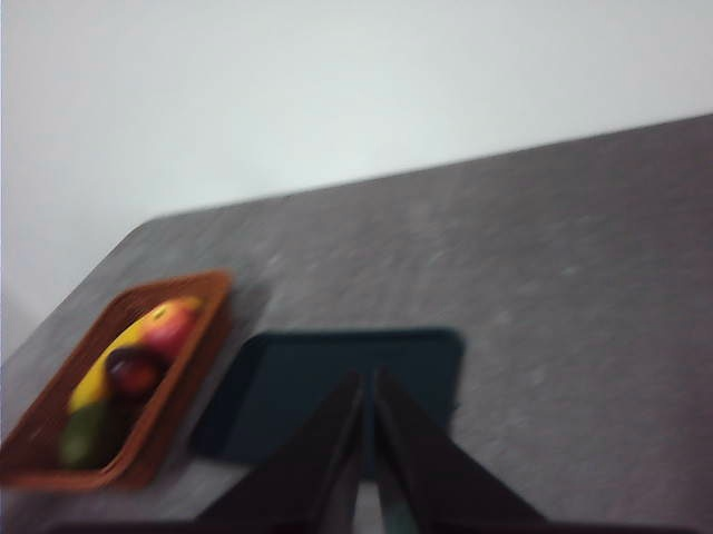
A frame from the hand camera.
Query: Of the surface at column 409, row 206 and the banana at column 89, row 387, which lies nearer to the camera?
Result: the banana at column 89, row 387
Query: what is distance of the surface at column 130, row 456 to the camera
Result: 45.3 centimeters
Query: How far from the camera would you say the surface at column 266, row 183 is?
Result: 90.0 centimeters
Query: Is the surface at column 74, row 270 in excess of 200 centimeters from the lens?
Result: no
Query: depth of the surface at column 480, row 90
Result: 69.0 centimeters
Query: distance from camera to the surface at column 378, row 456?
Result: 11.4 centimeters
